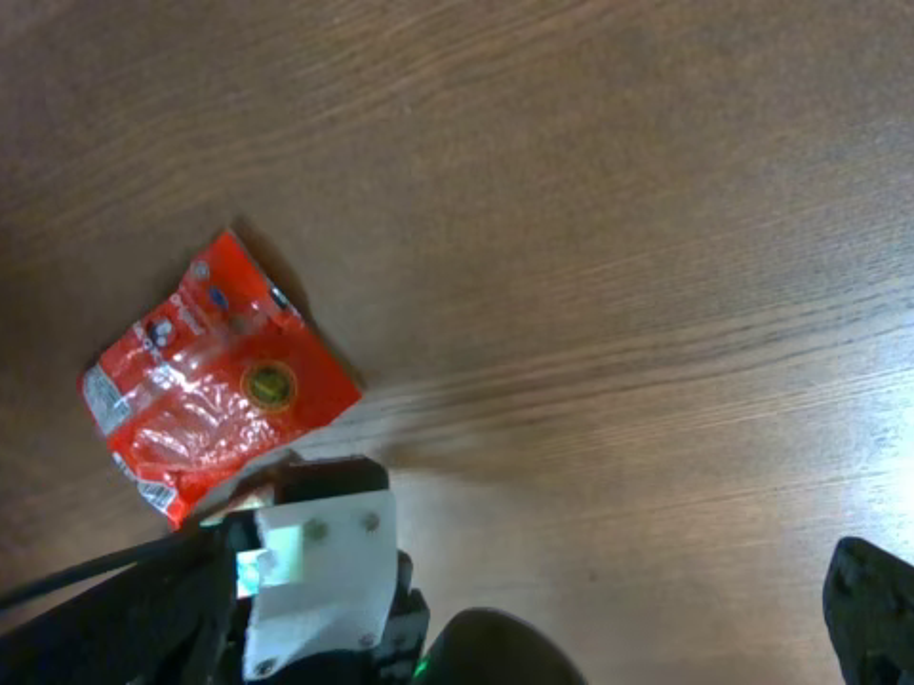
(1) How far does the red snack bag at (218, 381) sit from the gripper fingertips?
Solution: 30.2cm
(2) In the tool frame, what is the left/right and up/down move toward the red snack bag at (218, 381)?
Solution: 17.4cm to the left and 9.2cm down
